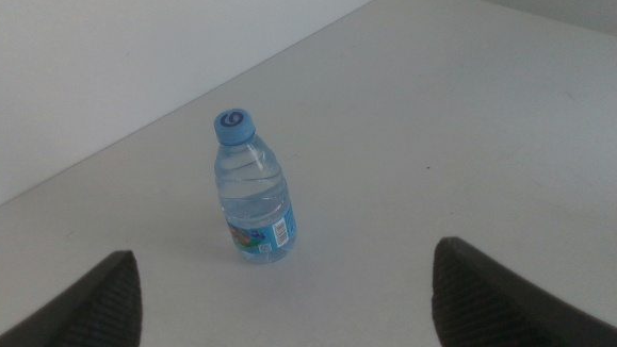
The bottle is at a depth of 16 in.
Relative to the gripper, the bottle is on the left.
